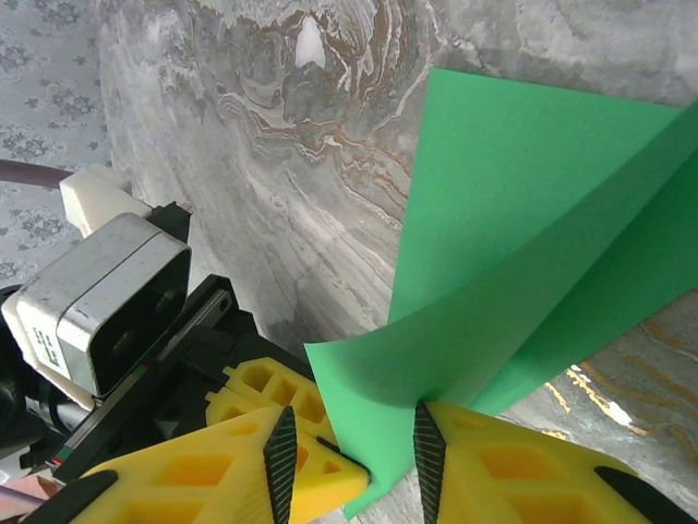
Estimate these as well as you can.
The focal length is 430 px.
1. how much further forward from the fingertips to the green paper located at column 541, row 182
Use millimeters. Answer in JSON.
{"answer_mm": 24}
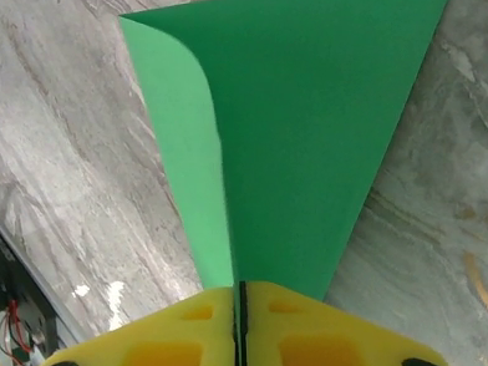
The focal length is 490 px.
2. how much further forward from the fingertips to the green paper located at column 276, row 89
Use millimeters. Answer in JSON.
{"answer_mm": 23}
